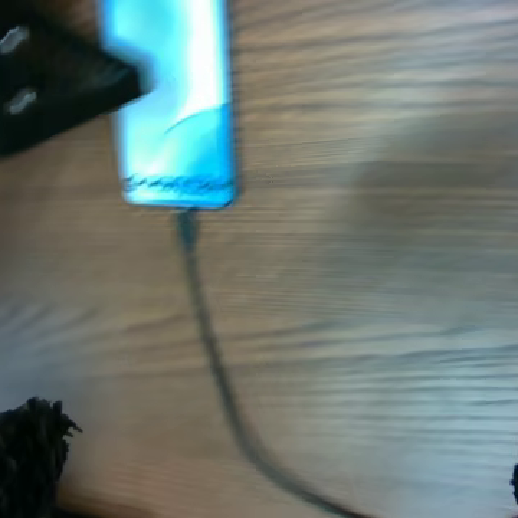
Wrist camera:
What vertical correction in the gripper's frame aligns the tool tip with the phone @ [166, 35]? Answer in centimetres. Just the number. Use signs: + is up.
7.6

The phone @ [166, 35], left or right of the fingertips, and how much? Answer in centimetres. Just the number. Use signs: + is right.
-7.3

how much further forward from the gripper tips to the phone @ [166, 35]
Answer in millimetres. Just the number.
205

